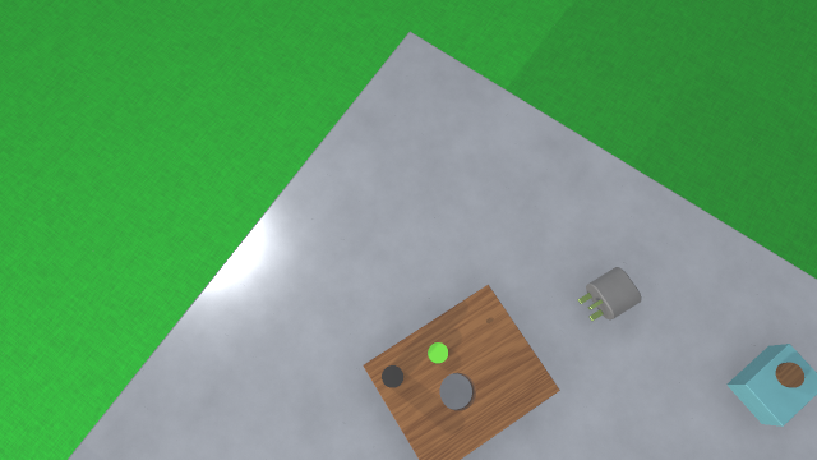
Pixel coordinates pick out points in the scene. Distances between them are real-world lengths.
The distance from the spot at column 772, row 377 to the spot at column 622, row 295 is 17.2cm.
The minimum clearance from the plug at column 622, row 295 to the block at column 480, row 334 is 8.1cm.
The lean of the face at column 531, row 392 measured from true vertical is 90 deg.
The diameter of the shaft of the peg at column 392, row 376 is 2.1cm.
